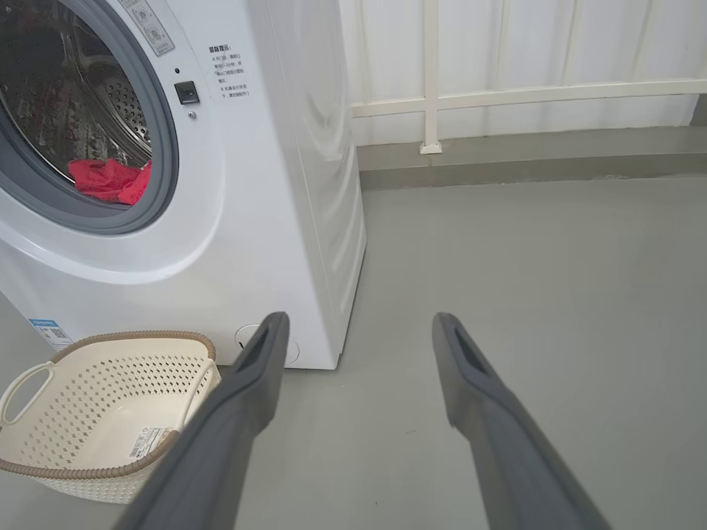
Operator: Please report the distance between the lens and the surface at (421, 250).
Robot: about 32.8 inches
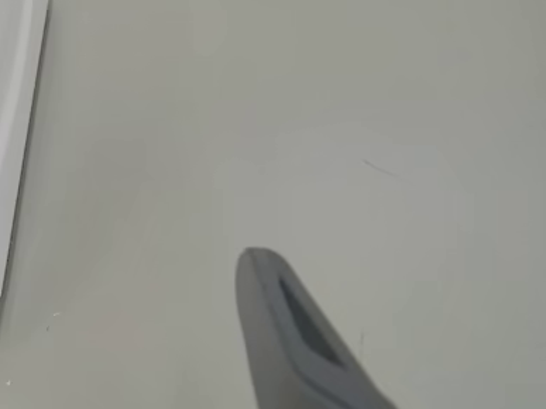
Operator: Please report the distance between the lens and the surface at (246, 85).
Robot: about 22.4 inches
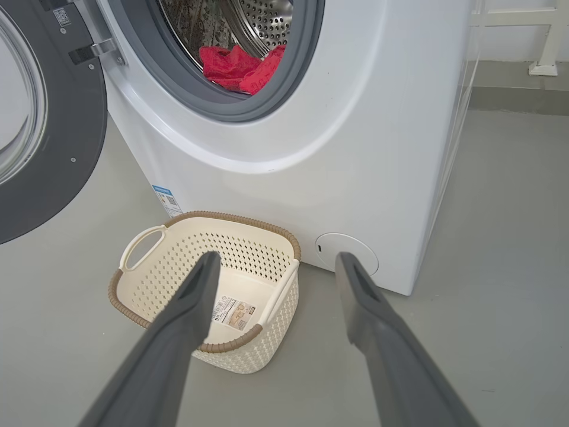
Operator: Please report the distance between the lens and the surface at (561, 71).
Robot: about 30.9 inches
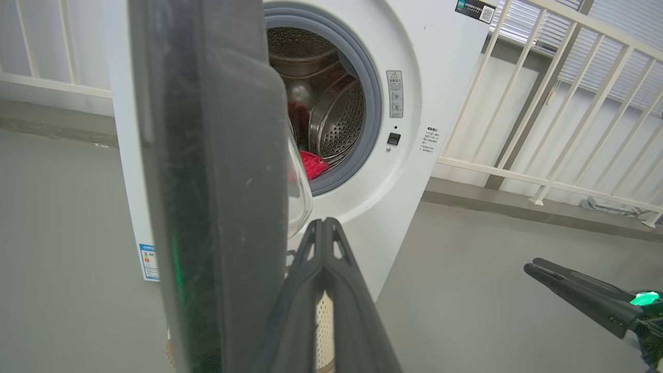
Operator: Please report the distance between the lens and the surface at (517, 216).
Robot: about 51.6 inches
